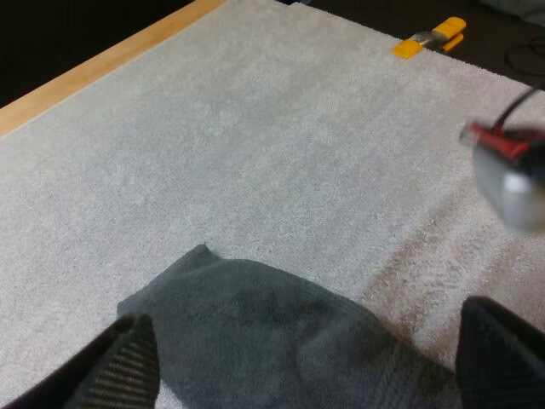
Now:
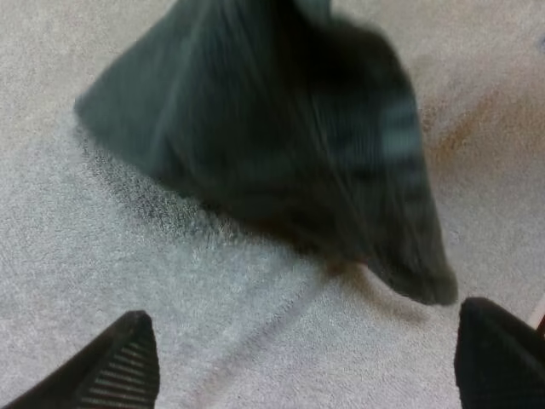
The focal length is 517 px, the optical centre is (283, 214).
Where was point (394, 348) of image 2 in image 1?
out of view
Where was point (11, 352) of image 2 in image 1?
out of view
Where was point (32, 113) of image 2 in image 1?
[112, 260]
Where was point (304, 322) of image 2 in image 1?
out of view
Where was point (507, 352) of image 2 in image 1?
on the gripper
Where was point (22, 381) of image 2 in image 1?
out of view
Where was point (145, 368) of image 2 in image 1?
on the gripper
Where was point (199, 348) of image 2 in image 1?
out of view
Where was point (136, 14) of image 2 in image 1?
[201, 162]
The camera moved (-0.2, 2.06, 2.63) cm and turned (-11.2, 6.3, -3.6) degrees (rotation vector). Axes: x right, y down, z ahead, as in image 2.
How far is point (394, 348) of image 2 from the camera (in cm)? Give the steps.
Same point in image 1: out of view, so can't triangulate
Estimated depth: about 34.9 cm
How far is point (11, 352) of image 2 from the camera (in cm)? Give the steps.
Same point in image 1: out of view, so can't triangulate
Estimated depth: about 32.8 cm
